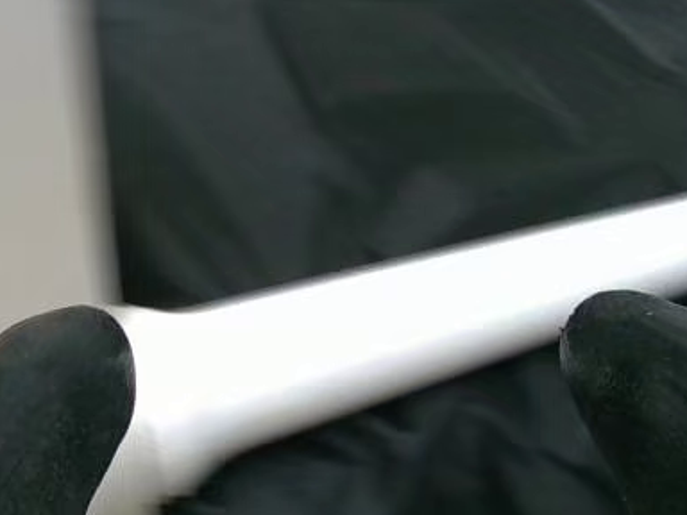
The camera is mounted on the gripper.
What's the camera depth reading for pixel x=668, y=494? Reply in plain English. Answer: It's 7.9 cm away.
Pixel x=319, y=474 is it farther from camera than pixel x=641, y=451? True or false? Answer: True
what is distance of pixel x=271, y=186 to the camera
Reply in plain English. Answer: I'd estimate 26.0 cm.
Please tell me the depth of pixel x=110, y=417 as seen from the camera. Reply in plain English. Answer: Around 8.4 cm.
What is the distance between pixel x=38, y=335 and pixel x=110, y=417, measured point to point? Reply in plain English. Answer: Just about 1.3 cm.
